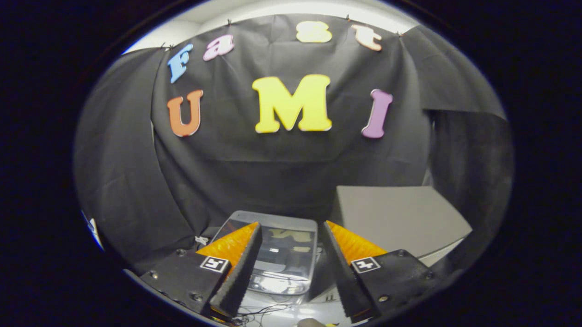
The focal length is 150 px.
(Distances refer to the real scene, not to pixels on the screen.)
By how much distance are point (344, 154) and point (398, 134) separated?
36.1 centimetres

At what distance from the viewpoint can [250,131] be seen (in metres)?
0.742

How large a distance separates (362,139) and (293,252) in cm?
69.0

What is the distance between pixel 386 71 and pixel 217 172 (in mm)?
1195

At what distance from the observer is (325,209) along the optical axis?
2.909ft

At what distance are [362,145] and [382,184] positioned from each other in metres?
0.322

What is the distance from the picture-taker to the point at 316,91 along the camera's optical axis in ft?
2.116

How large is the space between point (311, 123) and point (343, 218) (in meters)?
0.540

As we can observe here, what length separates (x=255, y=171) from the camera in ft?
2.686

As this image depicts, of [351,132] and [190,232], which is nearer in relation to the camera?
[351,132]

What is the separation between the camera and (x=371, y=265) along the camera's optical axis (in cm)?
6.0

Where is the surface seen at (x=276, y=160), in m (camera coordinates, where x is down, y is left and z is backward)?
(-0.021, 0.077, -0.789)

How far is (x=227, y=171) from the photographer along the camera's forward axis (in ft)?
2.720

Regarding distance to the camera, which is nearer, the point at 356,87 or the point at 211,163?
the point at 356,87

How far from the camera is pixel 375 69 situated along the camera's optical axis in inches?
22.18

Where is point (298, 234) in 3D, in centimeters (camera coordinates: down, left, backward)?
(30.6, -2.6, -50.9)

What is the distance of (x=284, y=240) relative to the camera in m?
0.487

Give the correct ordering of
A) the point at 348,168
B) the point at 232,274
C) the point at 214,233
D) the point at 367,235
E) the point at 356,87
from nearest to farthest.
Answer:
the point at 232,274 < the point at 367,235 < the point at 356,87 < the point at 348,168 < the point at 214,233

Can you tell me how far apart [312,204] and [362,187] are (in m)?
0.483

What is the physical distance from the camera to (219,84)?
652 mm

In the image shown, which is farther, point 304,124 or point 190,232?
point 190,232

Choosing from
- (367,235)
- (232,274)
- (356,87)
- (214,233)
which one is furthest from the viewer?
(214,233)

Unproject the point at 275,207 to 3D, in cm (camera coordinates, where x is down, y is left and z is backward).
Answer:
(30.8, 9.6, -89.6)
